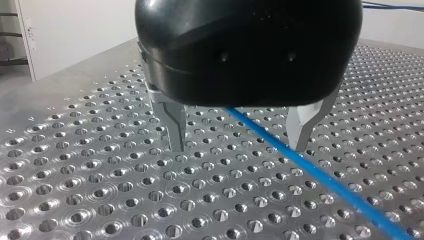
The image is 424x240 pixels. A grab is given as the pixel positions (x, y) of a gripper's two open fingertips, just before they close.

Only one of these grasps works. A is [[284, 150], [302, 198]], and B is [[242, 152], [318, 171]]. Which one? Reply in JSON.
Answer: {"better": "A", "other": "slips"}

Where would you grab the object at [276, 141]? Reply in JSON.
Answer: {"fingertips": [[270, 147], [280, 175]]}

